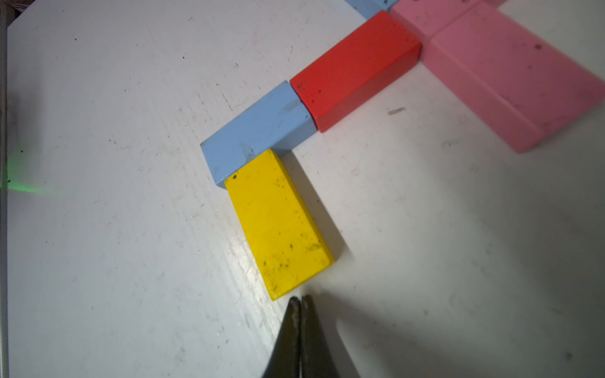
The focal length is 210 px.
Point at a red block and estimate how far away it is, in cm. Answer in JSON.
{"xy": [377, 53], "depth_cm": 10.5}
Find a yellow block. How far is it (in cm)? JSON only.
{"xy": [288, 247], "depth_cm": 9.2}
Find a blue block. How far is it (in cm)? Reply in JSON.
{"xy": [276, 123], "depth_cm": 11.1}
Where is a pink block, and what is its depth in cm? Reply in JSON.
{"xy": [524, 87], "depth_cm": 8.3}
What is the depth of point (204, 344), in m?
0.107
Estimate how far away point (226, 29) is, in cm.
16.3
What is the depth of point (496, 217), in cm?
8.7
